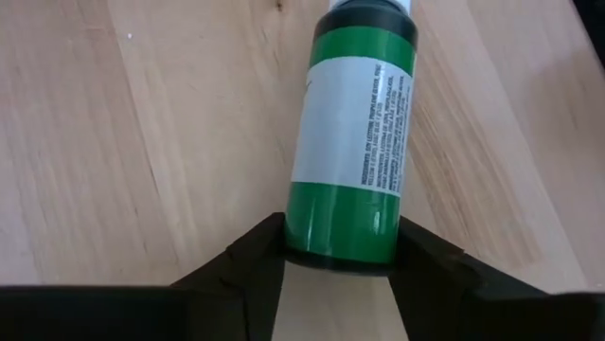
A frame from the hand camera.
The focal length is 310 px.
**Question:** I need to know if pixel (13, 303) is closer than 7.3 centimeters to the camera. Format: JSON
**Answer:** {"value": true}

**Question:** Find a bottle. Give the pixel, then the depth in centimeters. Format: JSON
**Answer:** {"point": [354, 123], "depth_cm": 8.3}

**Question:** Judging by depth only, is pixel (180, 39) nearer to the viewer than pixel (273, 281)? Format: JSON
**Answer:** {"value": false}

